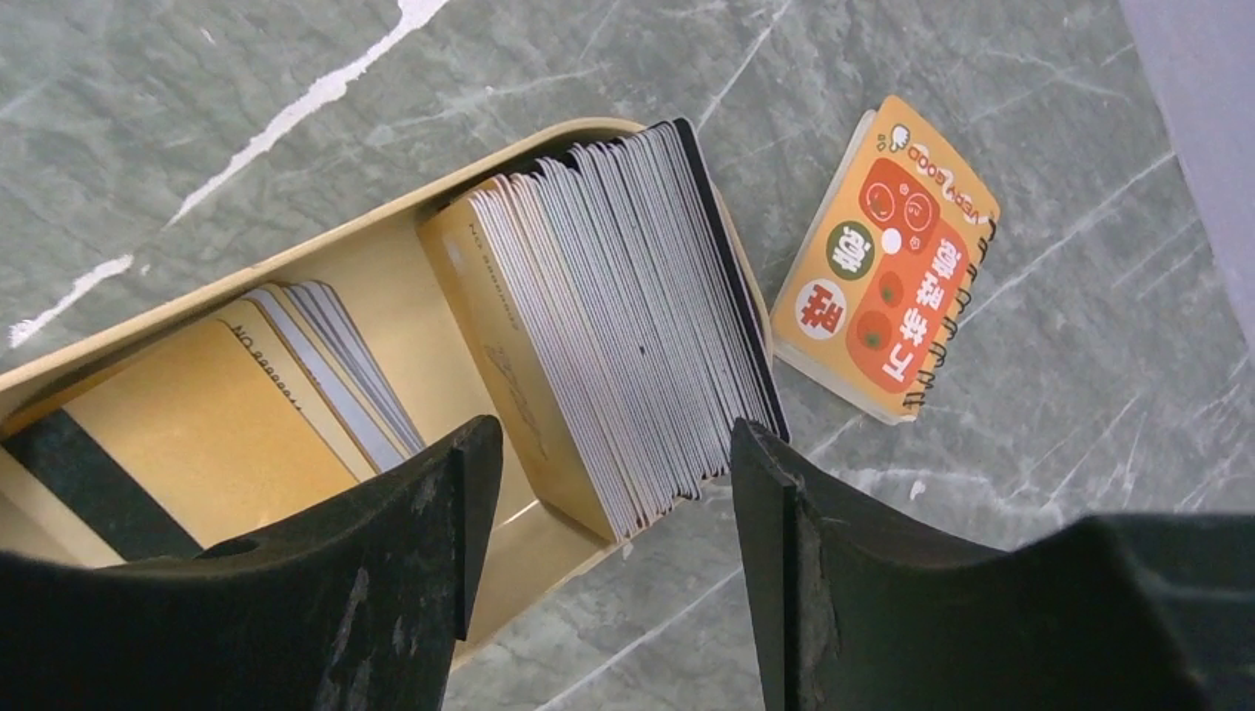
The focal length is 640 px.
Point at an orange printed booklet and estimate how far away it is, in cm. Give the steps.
Location: (873, 299)
Endpoints: (832, 390), (948, 142)
Apparent size = √((948 - 832)² + (390 - 142)²) = 274 px
Real size ≈ 11.0 cm
Depth = focal length · real size / apparent size = 640 · 11.0 / 274 = 25.7 cm
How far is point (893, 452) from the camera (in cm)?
27.4
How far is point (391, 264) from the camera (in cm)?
17.4
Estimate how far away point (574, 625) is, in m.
0.214
